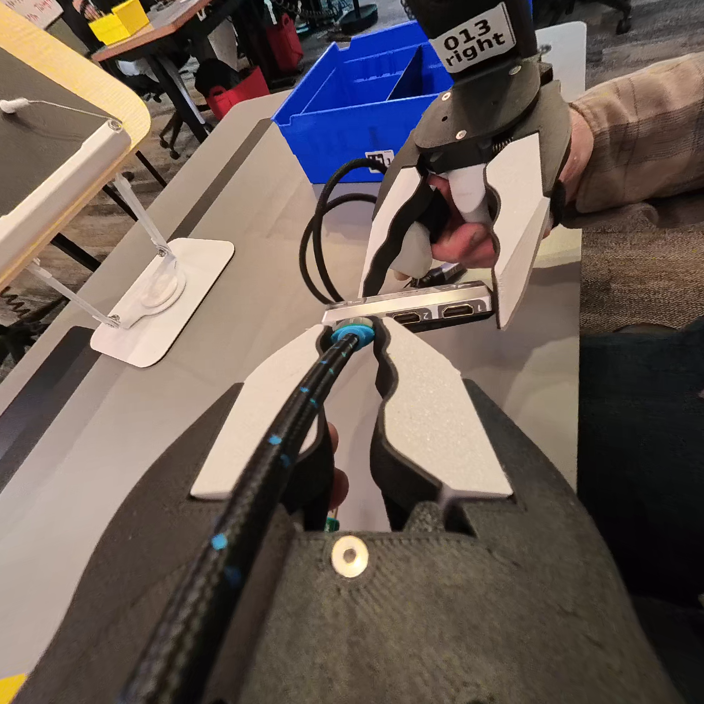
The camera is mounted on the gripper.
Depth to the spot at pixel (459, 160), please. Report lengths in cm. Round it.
About 19 cm.
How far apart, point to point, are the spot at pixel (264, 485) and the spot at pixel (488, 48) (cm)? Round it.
About 24 cm.
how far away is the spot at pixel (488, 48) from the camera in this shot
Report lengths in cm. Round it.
It's roughly 17 cm from the lens.
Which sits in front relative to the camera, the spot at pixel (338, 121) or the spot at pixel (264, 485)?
The nearer one is the spot at pixel (264, 485).
